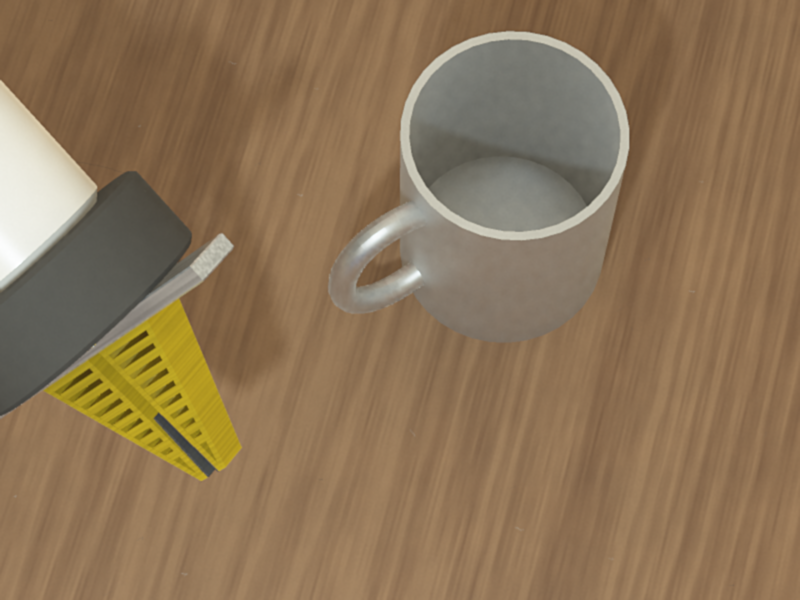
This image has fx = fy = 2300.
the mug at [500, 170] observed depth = 89.2 cm.
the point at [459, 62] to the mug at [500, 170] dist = 9.4 cm.
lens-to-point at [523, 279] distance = 81.0 cm.
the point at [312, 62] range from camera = 91.3 cm.
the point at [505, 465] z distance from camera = 85.5 cm.
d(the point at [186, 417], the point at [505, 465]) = 18.0 cm.
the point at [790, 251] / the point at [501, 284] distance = 13.5 cm.
